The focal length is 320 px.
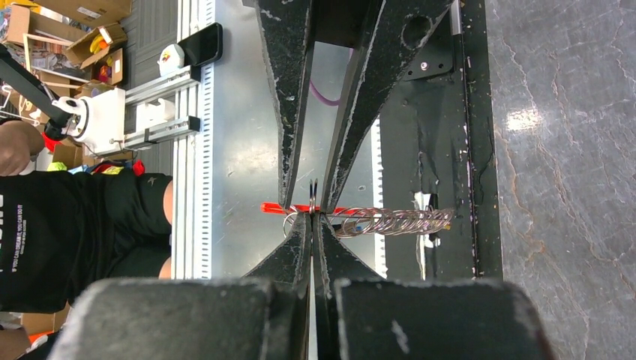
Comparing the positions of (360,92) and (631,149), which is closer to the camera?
(360,92)

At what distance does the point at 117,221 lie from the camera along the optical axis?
84.4 cm

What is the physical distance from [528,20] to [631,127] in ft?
0.531

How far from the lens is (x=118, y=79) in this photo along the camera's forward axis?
7.623 ft

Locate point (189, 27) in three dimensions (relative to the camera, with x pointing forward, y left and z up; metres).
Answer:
(0.718, 0.285, 0.343)

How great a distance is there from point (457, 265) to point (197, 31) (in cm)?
68.4

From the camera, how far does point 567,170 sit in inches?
13.81

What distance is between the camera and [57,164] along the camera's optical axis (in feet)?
6.870

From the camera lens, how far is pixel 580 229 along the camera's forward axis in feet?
1.119

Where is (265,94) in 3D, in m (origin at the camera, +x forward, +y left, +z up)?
(0.585, 0.092, 0.157)

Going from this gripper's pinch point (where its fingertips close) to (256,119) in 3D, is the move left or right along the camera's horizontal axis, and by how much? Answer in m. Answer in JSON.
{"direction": "left", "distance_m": 0.109}

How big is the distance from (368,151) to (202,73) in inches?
16.50

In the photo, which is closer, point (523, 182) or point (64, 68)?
point (523, 182)

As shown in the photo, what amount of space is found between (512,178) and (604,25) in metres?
0.184

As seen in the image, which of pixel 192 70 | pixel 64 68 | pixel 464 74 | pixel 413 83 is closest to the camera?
pixel 464 74

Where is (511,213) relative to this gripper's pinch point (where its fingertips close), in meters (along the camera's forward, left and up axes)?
(0.226, -0.230, -0.021)

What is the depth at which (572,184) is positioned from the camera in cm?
34.7

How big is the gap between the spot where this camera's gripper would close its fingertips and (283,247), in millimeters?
49

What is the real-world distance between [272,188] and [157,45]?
6.860ft

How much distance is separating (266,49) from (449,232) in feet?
1.230

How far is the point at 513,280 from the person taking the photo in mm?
370

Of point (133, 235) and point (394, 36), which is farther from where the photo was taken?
point (133, 235)

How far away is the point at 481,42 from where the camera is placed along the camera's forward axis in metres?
0.413

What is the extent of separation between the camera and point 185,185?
26.94 inches

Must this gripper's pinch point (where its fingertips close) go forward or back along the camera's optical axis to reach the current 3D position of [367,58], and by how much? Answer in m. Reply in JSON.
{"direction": "back", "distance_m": 0.050}

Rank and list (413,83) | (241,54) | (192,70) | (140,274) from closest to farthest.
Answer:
1. (413,83)
2. (241,54)
3. (192,70)
4. (140,274)

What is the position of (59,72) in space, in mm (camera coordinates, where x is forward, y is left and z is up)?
(2400, 1929, 813)
